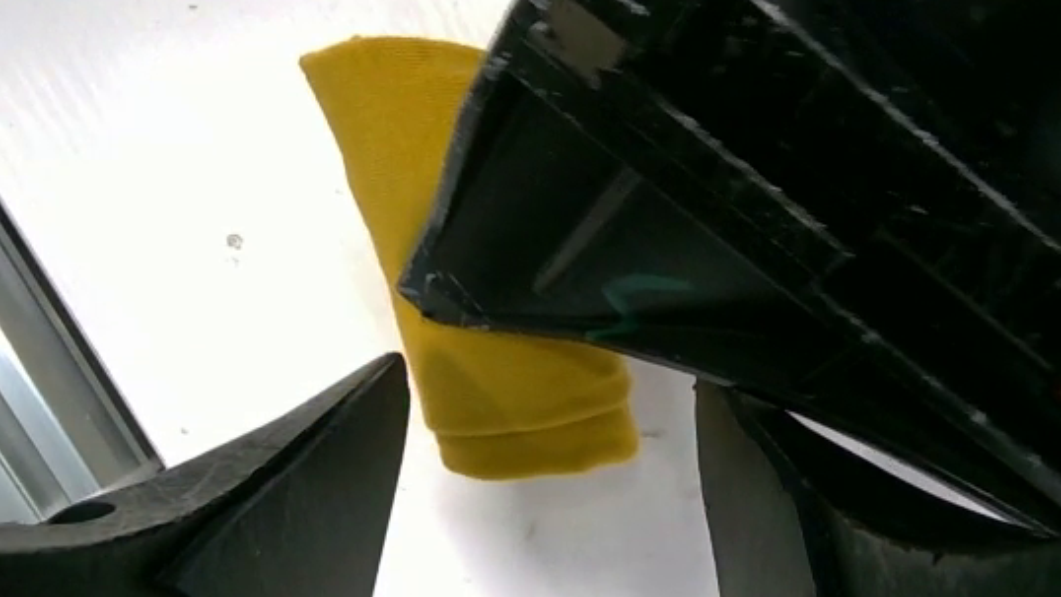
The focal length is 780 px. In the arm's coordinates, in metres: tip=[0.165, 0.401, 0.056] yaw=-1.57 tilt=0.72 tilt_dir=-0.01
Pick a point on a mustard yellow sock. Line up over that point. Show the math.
Mustard yellow sock: at (513, 404)
Going straight down, the gripper lands at: (554, 328)
Error right in the picture ≈ -0.007 m
Error up in the picture ≈ -0.009 m
Picture right, in the arm's axes = (cos(yaw), sin(yaw)) = (cos(-1.57), sin(-1.57)) = (0.001, -1.000)
Picture up, in the arm's axes = (-sin(yaw), cos(yaw)) = (1.000, 0.001)
Move = error right · picture right + error up · picture up = -0.007 · (0.001, -1.000) + (-0.009) · (1.000, 0.001) = (-0.009, 0.007) m
New position = tip + move = (0.165, 0.401) + (-0.009, 0.007) = (0.156, 0.408) m
Distance to move = √((-0.009)² + 0.007²) = 0.011 m
Lined up before moving (within 0.02 m)? 0.011 < 0.02, so yes
